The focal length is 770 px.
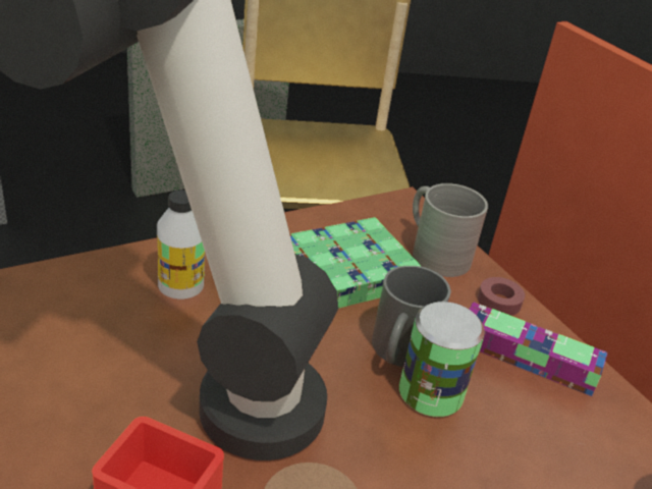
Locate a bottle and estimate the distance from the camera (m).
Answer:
(179,250), 0.916 m

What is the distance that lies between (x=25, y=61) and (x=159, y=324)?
0.43 meters

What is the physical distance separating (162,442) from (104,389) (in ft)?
0.44

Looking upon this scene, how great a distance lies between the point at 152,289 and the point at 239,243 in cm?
34.1

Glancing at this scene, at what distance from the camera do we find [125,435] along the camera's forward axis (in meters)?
0.70

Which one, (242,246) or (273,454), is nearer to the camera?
(242,246)

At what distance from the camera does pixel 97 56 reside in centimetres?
56.4

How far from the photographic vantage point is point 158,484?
28.85 inches

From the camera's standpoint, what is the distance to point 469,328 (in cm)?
80.7

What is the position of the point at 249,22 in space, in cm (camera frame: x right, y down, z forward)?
(-19.6, -56.4, 195.4)

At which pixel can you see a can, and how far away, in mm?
(440, 359), 794 mm

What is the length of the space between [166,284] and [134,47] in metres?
1.51

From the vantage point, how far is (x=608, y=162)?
3.887 feet

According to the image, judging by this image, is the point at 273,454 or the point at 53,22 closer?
the point at 53,22

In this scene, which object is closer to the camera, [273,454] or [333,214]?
[273,454]

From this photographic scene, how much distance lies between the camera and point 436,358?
2.611 ft

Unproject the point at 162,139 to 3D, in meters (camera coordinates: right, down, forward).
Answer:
(-0.532, -0.343, 2.496)

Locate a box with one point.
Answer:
(540, 350)

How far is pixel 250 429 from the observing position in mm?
759

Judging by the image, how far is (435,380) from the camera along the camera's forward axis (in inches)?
31.98
